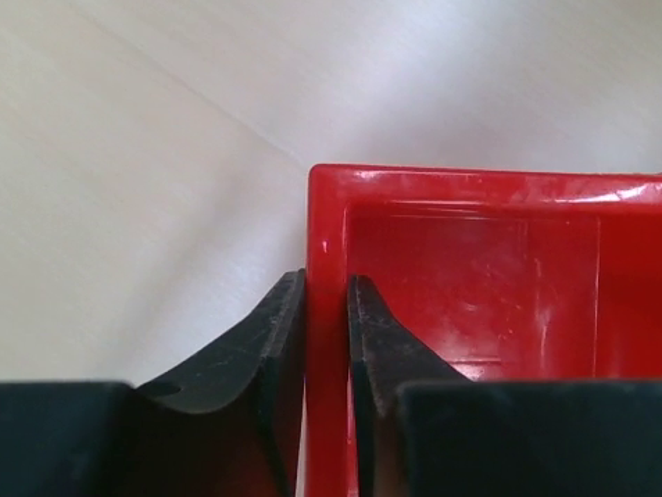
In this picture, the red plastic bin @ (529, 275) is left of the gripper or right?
Should be right.
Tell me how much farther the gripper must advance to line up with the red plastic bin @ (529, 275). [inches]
Looks like 1.1 in.
